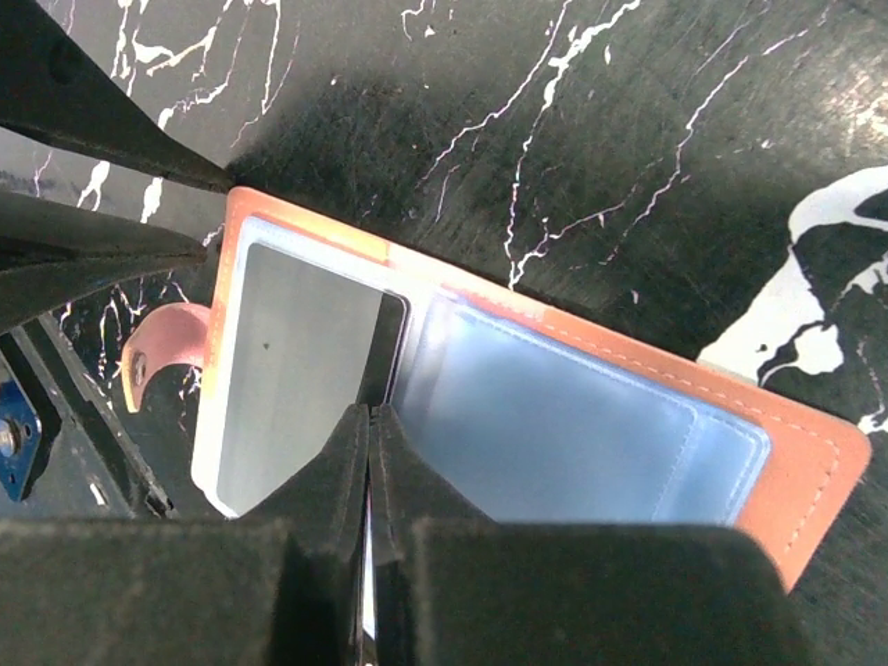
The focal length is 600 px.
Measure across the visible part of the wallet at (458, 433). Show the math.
Physical size ≈ 15.9 cm
Edge pixels: (207, 339), (805, 564)
Size in pixels = sqrt((805 - 207)^2 + (564 - 339)^2) = 639 px
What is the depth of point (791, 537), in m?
0.105
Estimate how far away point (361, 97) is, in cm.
14.9
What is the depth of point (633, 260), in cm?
11.7
